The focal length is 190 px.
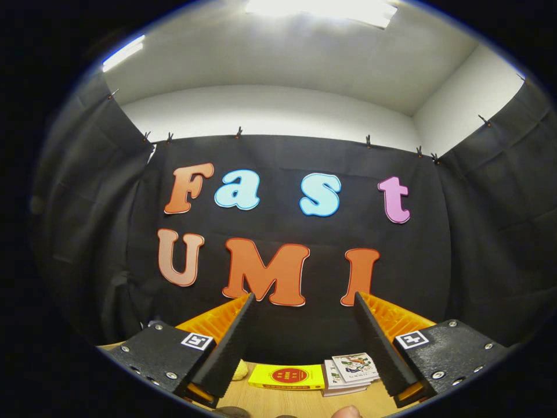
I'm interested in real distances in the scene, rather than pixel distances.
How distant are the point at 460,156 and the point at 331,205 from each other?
1184 mm

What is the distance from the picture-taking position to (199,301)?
746 mm

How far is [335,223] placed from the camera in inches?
33.62

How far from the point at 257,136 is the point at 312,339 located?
52.00 inches

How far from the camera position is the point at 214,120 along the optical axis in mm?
1730

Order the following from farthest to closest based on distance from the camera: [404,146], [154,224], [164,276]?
[404,146] → [154,224] → [164,276]

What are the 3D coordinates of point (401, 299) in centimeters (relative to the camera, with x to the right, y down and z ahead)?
(56.3, 49.4, 65.9)

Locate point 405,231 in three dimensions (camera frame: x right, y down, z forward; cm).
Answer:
(64.4, 13.1, 80.9)

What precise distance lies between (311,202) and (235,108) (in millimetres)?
1688

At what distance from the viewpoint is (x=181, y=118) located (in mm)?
1749

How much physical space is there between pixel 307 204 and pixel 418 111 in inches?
108.53

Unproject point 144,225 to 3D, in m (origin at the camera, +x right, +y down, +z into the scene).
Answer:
(-0.844, 0.102, 0.965)

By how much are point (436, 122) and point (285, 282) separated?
2774mm

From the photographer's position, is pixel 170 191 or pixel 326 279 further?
pixel 170 191

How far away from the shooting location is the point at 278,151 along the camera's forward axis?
42.41 inches

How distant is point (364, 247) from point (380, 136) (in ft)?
5.78

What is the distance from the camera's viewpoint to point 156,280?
0.82 meters

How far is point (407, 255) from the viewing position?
0.75 m

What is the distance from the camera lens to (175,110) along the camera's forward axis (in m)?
1.83

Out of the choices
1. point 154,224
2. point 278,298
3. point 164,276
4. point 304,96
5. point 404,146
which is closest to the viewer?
point 278,298

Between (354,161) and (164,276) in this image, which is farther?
(354,161)

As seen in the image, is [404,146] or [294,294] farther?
[404,146]

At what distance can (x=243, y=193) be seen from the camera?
0.96 metres
